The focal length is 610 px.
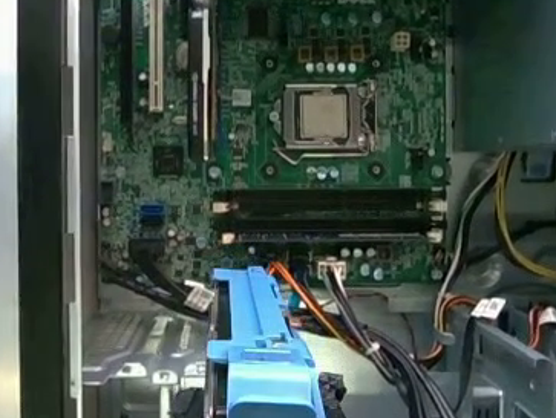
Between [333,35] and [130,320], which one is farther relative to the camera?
[333,35]

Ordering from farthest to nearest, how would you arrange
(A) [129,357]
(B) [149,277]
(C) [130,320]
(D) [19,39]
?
(C) [130,320] > (B) [149,277] > (A) [129,357] > (D) [19,39]

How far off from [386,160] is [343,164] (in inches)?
1.20

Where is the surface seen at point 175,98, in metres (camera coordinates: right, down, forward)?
(-0.072, -0.077, 0.416)

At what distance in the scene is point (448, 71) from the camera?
443 mm

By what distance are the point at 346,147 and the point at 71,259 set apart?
0.729 feet

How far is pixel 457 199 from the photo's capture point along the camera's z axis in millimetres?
449

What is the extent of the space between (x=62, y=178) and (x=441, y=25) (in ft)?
0.966

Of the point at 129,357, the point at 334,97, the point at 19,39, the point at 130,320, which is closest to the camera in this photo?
the point at 19,39

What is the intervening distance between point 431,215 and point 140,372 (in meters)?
0.236

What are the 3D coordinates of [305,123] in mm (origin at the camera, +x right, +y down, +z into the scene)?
(19, -60, 423)

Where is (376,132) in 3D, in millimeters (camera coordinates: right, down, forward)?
(68, -54, 428)

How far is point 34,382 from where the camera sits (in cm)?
26.6

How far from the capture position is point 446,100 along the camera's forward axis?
0.442m

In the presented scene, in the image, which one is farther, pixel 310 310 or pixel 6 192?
pixel 6 192

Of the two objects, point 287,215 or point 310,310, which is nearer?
point 310,310

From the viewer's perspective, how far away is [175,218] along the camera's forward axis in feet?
1.382

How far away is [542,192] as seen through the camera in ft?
1.499

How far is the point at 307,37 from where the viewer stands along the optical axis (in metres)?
0.424

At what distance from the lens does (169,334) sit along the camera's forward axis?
1.193 ft

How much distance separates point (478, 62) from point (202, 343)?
0.252 meters

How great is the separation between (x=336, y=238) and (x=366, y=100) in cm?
9.8

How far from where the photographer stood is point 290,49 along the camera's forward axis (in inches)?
16.67
